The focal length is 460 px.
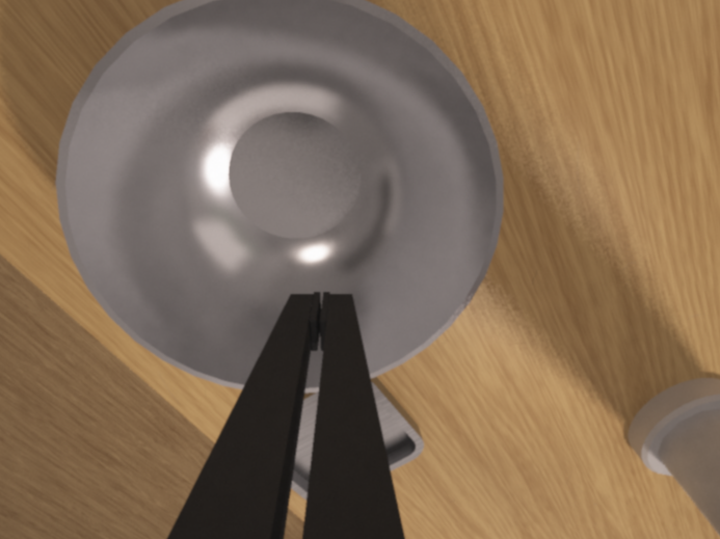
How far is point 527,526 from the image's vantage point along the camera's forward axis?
0.42 meters

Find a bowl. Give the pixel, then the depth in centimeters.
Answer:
[277,178], 23.7 centimeters

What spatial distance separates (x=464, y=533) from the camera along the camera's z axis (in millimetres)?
420

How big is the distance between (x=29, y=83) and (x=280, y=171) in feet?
0.38

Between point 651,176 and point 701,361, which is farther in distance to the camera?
point 701,361

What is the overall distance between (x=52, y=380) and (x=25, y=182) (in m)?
1.30

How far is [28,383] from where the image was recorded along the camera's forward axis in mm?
1279

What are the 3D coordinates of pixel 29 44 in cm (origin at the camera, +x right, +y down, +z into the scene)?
(-14.3, -9.7, 20.0)

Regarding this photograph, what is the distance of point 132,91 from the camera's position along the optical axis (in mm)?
172

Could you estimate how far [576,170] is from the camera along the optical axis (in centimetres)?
25.8

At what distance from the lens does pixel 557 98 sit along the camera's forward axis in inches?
9.32

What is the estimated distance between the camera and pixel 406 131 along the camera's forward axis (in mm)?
216

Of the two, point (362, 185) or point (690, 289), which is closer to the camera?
point (362, 185)

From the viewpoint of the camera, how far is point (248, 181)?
236mm

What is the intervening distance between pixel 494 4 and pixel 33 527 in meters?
2.04

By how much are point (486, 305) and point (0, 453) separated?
1.68 meters

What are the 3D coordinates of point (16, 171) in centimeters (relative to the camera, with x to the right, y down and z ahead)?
(-16.7, -4.7, 22.5)

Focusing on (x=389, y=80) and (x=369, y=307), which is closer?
(x=389, y=80)
